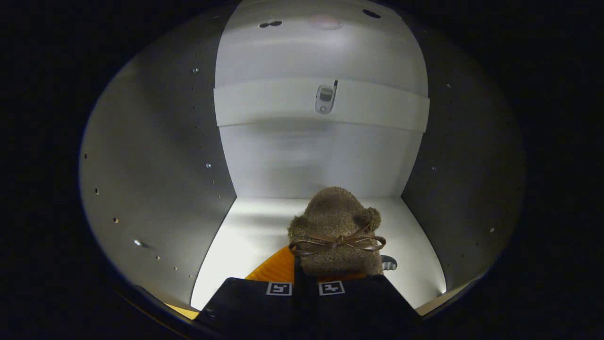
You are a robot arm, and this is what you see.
(1) Report the depth value at the point at (275, 164). Report lengths in metres.
Solution: 0.250
(2) Report the depth value at the point at (357, 141). Report lengths in metres.
Solution: 0.229
(3) Quick one: depth of the small metal fitting at (388, 263)? Report lengths in metres.
Solution: 0.145
